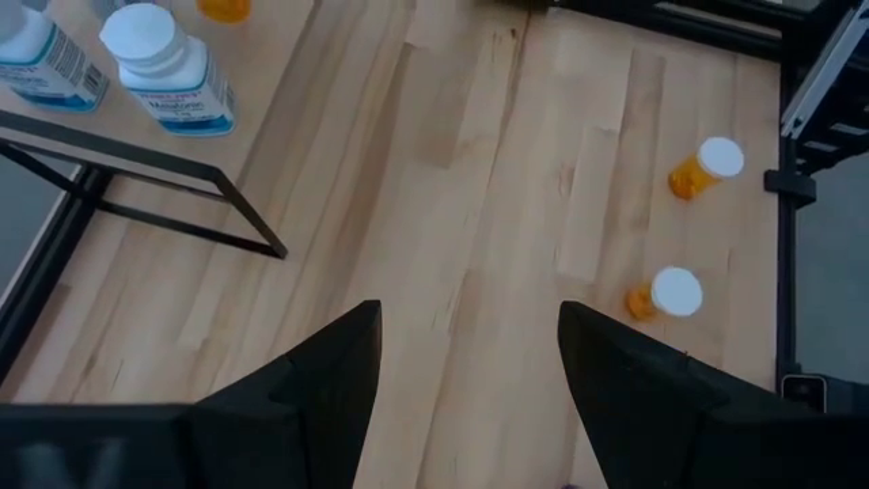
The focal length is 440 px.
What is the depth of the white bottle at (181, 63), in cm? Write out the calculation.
Real size ≈ 5.4 cm
Endpoints: (141, 101), (204, 43)
Apparent size = √((204 - 141)² + (101 - 43)²) = 86 px
Distance from the camera = focal length × real size / apparent size = 440 × 5.4 / 86 = 27.6 cm
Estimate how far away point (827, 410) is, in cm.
38.5
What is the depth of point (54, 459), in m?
0.034
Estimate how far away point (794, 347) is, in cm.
46.1
